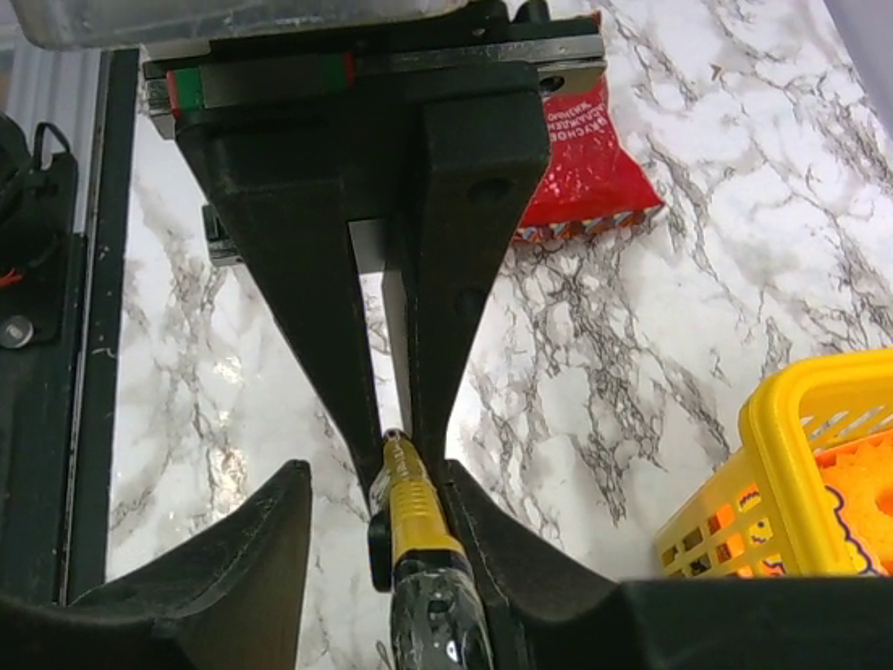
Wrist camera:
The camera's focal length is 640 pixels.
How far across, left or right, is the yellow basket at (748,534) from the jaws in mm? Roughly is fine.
right by 171
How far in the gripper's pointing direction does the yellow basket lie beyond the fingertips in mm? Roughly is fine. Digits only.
57
